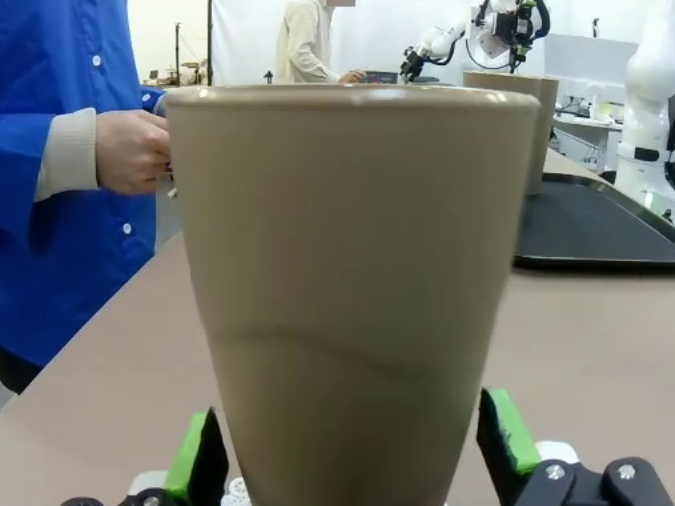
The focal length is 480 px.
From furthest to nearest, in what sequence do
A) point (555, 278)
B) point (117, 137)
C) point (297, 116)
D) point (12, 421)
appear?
point (117, 137) > point (555, 278) > point (12, 421) > point (297, 116)

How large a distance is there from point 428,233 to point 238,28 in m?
3.13

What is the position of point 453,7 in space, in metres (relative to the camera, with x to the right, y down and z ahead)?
(0.788, -1.690, 2.966)

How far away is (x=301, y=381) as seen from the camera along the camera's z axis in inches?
3.21

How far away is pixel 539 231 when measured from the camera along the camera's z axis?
482 millimetres

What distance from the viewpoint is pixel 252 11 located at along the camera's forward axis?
9.094 feet

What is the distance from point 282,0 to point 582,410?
3107mm

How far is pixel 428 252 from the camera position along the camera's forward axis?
7.4 centimetres

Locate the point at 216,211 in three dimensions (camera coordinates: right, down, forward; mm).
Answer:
(-19, -7, 74)

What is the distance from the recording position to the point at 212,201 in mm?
73

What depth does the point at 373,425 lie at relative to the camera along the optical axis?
0.09 metres

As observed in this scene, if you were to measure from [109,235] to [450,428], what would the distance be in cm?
53.5

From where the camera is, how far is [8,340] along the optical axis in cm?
46.8

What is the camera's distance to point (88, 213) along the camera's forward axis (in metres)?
0.50

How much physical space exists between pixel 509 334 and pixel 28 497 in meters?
0.29

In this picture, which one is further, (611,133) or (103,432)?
(611,133)

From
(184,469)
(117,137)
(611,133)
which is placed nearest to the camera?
(184,469)

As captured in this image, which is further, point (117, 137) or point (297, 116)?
point (117, 137)

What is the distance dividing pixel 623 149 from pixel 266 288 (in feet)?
3.42

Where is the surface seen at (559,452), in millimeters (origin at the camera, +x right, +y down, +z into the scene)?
(52, 47, 98)

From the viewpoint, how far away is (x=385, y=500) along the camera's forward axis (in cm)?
9.8

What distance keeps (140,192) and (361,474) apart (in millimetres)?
460

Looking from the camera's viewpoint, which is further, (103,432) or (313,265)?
(103,432)
